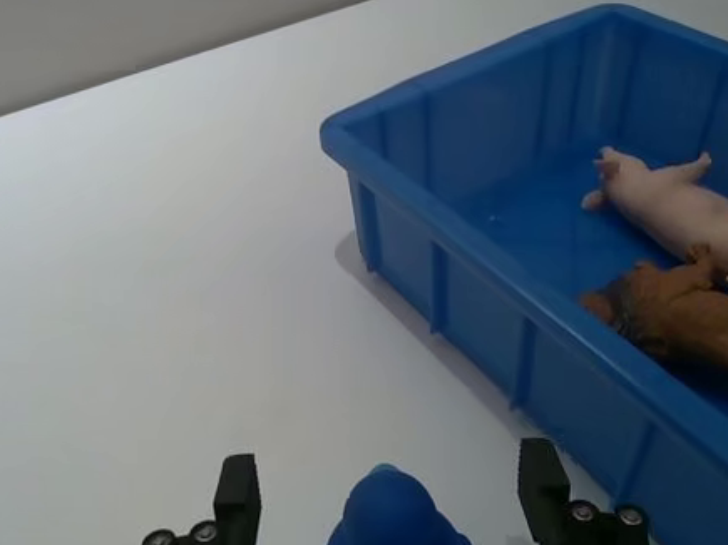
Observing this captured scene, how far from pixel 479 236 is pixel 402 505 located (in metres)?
0.08

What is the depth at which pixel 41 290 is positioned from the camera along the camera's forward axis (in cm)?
30.6

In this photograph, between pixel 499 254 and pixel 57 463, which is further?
pixel 57 463

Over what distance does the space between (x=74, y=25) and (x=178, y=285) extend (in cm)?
23.8

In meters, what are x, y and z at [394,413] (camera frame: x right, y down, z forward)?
(0.011, 0.053, 0.249)

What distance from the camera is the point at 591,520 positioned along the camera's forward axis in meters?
0.16

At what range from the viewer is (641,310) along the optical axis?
22.1 cm

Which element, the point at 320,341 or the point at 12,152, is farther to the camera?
the point at 12,152

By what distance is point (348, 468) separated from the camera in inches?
9.21

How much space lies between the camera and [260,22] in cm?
49.7

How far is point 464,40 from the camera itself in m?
0.46

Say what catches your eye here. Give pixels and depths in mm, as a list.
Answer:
- brown animal (727, 330): 221 mm
- blue box (517, 341): 210 mm
- white table (67, 310): 297 mm

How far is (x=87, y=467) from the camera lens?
0.787ft

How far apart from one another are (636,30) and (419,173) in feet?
0.42

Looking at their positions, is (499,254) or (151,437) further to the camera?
(151,437)

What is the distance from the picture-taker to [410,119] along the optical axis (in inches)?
10.80

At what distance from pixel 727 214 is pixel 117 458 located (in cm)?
25.2

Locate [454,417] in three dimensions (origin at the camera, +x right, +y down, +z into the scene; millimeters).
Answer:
(33, 53, 246)
